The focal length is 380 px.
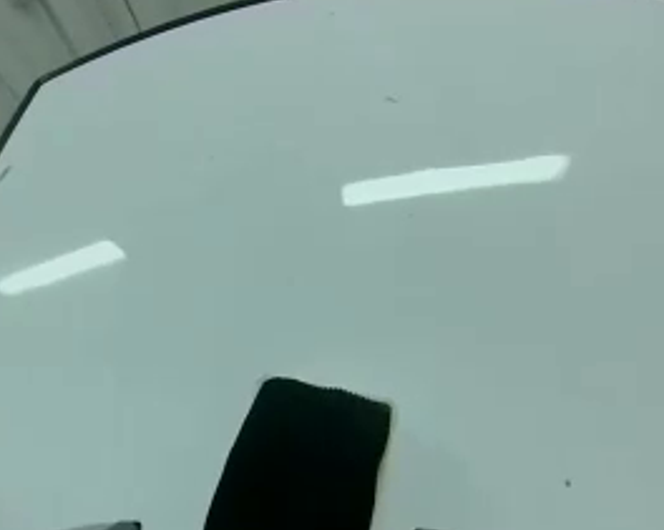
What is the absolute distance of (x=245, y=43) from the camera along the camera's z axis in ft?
1.09

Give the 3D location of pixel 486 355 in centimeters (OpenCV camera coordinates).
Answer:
(6.5, 3.5, 15.3)

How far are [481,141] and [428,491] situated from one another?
191 millimetres

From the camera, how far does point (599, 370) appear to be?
0.14 meters

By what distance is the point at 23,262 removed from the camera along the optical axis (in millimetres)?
223

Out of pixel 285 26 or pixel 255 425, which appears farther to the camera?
pixel 285 26

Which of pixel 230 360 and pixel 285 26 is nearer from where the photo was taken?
pixel 230 360

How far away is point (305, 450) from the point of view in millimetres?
135

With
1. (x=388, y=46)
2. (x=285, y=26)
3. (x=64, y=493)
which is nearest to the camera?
(x=64, y=493)

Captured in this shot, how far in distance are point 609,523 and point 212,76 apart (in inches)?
14.94

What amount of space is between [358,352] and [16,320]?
217 mm

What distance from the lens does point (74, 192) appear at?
10.01 inches

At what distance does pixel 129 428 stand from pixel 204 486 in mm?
49

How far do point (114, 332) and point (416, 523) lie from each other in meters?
0.17

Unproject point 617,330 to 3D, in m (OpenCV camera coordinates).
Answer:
(0.129, 0.023, 0.153)

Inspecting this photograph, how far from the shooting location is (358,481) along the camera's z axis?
127mm

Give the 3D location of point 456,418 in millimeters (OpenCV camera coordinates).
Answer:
(50, 58, 139)

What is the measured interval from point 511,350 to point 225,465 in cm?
12.9

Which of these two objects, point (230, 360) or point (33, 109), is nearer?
point (230, 360)

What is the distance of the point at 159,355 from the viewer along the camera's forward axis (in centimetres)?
16.9

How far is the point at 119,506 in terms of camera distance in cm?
12.8

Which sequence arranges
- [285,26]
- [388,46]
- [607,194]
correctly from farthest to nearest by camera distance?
1. [285,26]
2. [388,46]
3. [607,194]

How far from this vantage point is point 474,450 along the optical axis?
0.13 metres
